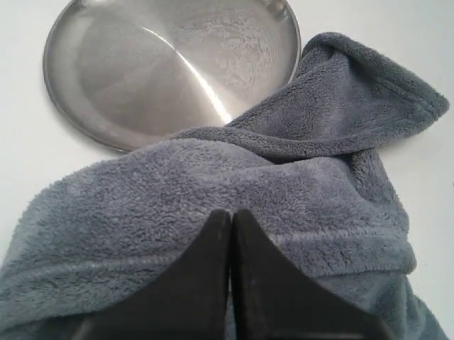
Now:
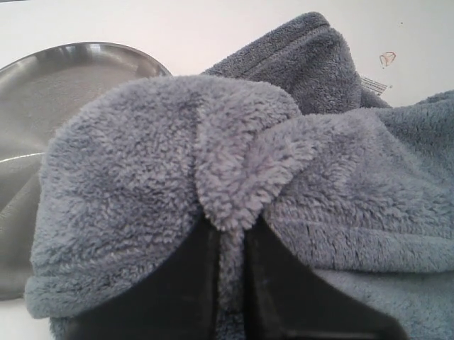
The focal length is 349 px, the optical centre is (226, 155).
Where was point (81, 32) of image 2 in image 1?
out of view
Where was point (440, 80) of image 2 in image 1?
out of view
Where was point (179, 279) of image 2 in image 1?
on the gripper
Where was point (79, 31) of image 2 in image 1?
out of view
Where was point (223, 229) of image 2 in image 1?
moved
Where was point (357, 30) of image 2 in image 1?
out of view
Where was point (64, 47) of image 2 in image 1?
out of view
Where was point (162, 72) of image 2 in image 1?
[283, 5]
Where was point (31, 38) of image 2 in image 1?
out of view
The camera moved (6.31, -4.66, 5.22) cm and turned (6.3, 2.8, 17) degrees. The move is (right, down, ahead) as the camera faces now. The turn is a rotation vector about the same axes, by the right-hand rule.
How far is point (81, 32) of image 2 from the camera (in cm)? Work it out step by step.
Same point in image 1: out of view, so can't triangulate
Estimated depth ≈ 41.4 cm
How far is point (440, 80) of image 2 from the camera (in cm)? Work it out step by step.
Same point in image 1: out of view, so can't triangulate
Estimated depth ≈ 31.0 cm
